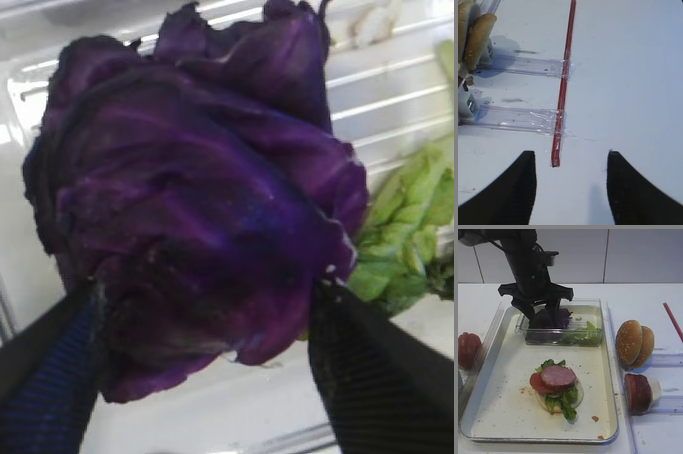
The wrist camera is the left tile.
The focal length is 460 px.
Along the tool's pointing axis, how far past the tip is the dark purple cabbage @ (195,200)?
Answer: 0.7 in
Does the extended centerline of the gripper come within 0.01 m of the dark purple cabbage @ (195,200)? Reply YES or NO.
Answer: NO
